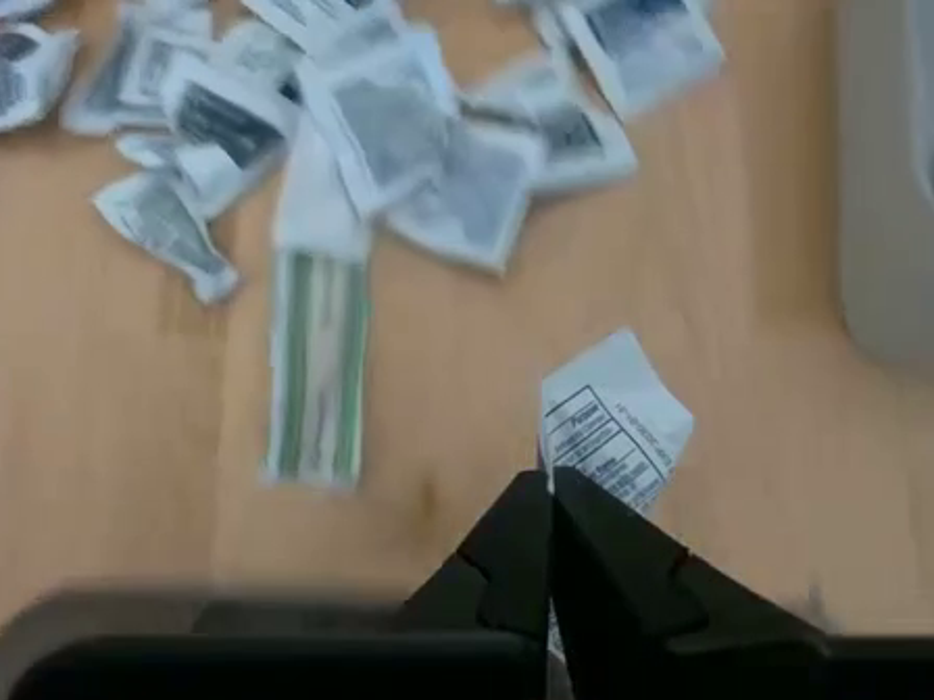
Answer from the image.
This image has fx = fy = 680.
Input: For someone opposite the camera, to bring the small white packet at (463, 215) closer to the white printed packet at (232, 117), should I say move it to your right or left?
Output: right
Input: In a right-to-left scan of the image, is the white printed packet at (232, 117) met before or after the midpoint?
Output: after
